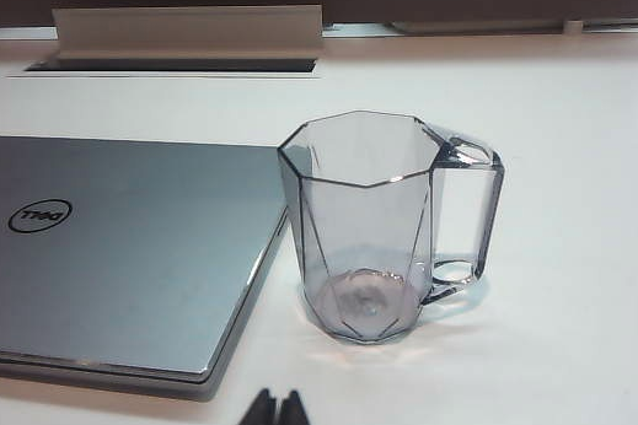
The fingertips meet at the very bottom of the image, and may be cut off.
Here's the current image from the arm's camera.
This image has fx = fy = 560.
Can you see if the laptop is left of the fingertips?
yes
Right or left: which way to slide the gripper toward the cup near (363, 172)?
Right, that's it.
Would a 44cm advance of the TCP along its approach vector fall short of the laptop?
no
In the direction the gripper is pointing, how far off is the cup? A rough figure will do.
Approx. 21cm.
